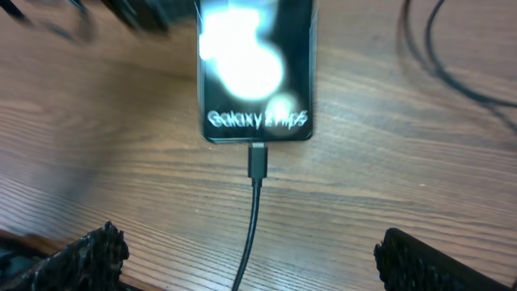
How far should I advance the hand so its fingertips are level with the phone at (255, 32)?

9.9 centimetres from the fingertips.

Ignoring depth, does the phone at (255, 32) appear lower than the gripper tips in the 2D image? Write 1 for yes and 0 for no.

0.

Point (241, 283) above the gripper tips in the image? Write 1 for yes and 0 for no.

0.

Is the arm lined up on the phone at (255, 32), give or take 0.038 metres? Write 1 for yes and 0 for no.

0

